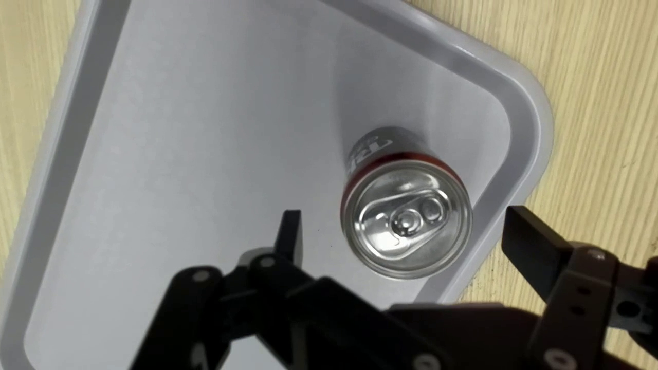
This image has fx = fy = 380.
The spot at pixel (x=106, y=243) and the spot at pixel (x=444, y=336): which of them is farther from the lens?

The spot at pixel (x=106, y=243)

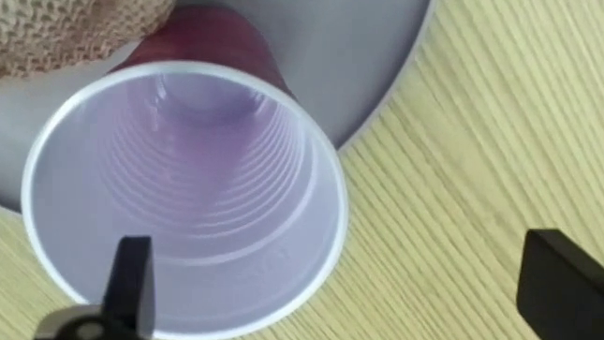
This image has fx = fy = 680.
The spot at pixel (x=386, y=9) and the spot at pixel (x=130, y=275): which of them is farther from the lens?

The spot at pixel (x=386, y=9)

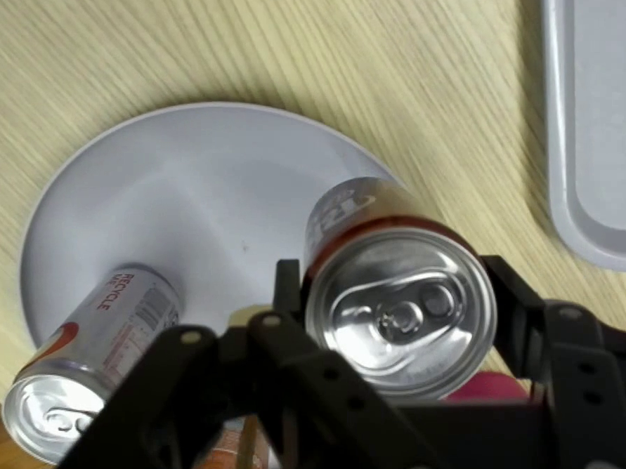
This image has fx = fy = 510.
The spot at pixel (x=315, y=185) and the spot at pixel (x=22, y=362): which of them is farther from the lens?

The spot at pixel (x=22, y=362)

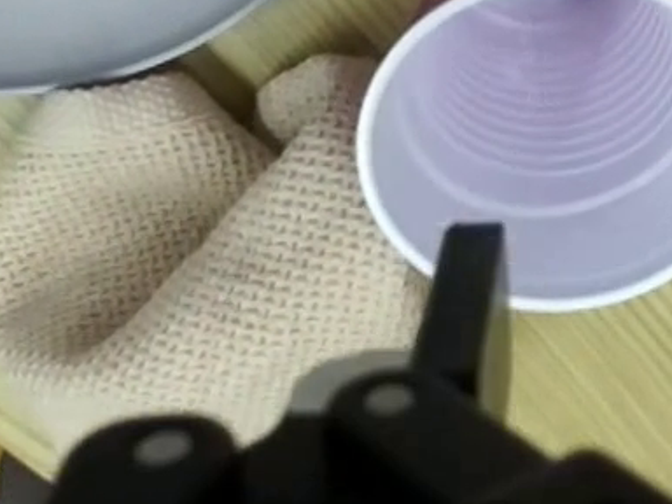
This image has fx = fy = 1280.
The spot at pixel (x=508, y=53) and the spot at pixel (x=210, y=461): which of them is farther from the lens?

The spot at pixel (x=508, y=53)

